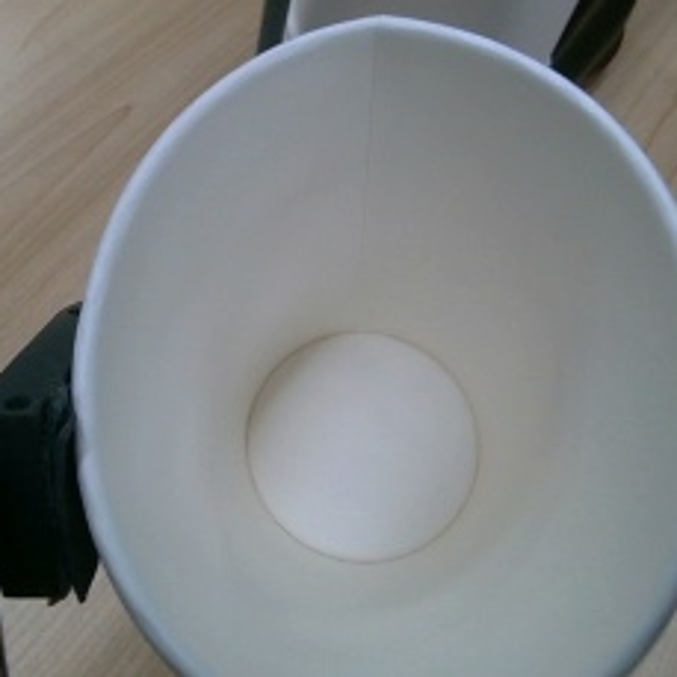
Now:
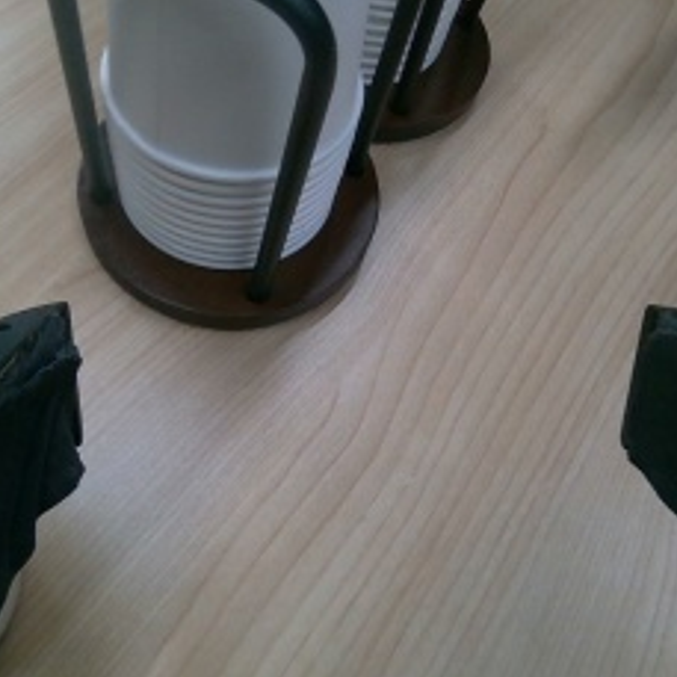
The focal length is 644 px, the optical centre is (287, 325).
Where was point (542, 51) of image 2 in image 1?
[669, 17]
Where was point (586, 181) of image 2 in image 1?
out of view
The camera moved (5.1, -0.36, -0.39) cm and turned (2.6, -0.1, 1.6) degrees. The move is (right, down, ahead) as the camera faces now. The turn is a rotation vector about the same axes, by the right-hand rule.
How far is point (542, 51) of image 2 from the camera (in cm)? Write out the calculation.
Match in image 1: (669, 17)
Lens distortion: small
With the camera's turn undone = (669, 17) rotated by (-2.6, 0.1, -1.6) degrees = (654, 42)
Shift in x = 654 - 542 = 112 px
Pixels from centre = 654 - 287 = 367 px
Depth = (focal length * move right - pixels from centre * move ahead) / shift = (644 * 5.1 - 367 * (-0.39)) / 112 = (3284.4 - (-143.13)) / 112 = 3427.53 / 112 = 30.6 cm
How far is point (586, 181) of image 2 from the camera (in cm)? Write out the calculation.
Match in image 1: out of view, so can't triangulate
Estimated depth ~ 26.5 cm
